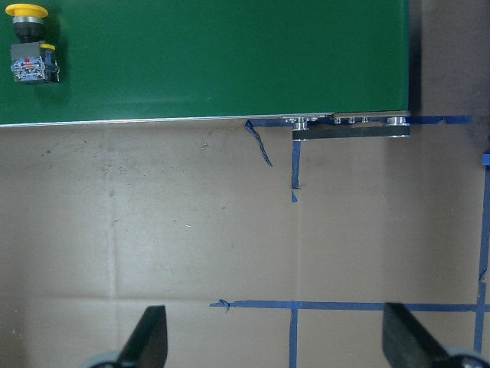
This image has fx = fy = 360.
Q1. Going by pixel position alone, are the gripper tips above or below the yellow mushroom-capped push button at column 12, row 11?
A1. below

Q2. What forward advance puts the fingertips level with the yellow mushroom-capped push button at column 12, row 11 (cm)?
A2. 24.4cm

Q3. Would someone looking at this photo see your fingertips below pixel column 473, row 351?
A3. no

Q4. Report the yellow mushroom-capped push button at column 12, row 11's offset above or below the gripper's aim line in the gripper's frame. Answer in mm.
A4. 217mm up

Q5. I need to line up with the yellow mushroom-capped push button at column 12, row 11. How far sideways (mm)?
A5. 265mm to the left

